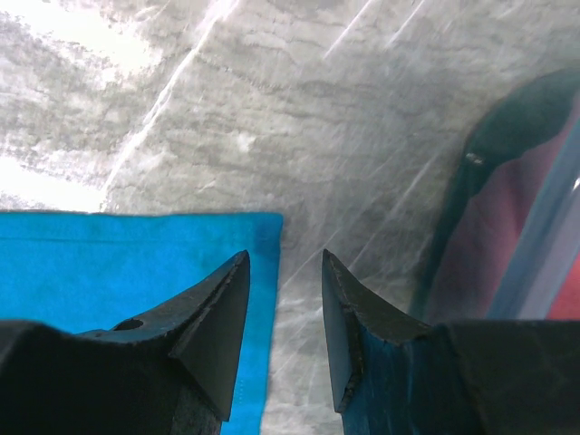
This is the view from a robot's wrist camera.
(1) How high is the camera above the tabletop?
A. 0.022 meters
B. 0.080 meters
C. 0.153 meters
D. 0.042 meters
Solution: C
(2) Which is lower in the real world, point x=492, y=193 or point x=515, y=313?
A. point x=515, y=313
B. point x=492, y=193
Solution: B
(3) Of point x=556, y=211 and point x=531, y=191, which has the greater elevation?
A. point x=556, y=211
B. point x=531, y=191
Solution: A
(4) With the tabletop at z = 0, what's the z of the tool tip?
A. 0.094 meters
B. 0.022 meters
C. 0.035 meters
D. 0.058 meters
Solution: B
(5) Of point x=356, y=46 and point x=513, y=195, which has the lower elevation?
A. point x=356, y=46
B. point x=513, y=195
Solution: A
